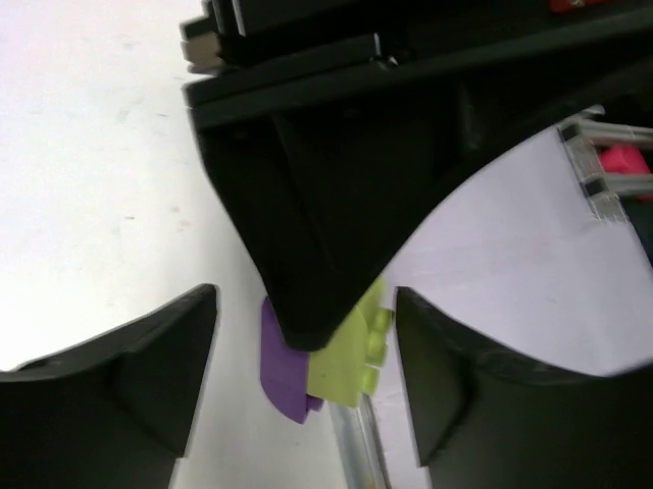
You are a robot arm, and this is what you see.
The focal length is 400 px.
(1) lateral delta fingertips to the purple lego
[m] Reply in plain English.
Solution: About 0.008 meters left.
